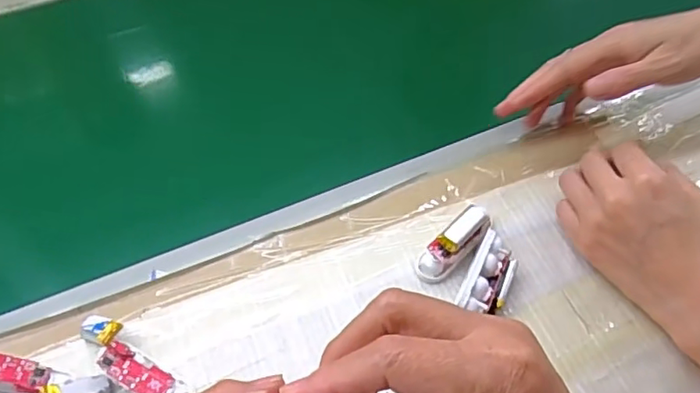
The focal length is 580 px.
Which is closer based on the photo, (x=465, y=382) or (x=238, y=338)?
(x=465, y=382)

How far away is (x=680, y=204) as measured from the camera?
1.057 ft

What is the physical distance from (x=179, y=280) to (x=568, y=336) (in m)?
0.243

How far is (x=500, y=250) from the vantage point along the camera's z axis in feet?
1.170

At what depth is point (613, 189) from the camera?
0.334 meters

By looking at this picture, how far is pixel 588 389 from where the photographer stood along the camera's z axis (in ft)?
1.047

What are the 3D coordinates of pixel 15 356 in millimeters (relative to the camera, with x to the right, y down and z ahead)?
(-186, 90, 333)

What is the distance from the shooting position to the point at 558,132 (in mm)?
433

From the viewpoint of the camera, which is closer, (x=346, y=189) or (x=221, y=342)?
(x=221, y=342)

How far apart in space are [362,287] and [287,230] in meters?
0.068

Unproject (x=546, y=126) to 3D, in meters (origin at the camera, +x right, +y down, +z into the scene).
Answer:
(0.149, -0.052, 0.433)

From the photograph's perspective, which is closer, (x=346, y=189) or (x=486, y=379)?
(x=486, y=379)

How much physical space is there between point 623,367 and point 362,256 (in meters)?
0.170

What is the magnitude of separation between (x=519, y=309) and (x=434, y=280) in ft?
0.180

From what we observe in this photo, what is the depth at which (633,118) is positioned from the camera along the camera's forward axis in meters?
0.428

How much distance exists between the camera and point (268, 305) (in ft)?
1.181

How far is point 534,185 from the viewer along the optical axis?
0.400 metres

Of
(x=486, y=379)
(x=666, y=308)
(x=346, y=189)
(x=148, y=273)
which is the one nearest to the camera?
(x=486, y=379)

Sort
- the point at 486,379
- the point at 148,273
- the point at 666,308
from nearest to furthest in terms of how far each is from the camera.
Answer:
the point at 486,379, the point at 666,308, the point at 148,273

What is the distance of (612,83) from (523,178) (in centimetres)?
8.7

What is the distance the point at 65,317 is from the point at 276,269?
0.421 ft

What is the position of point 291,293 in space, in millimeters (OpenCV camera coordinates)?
(-36, 61, 364)

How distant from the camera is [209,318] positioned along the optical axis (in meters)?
0.356
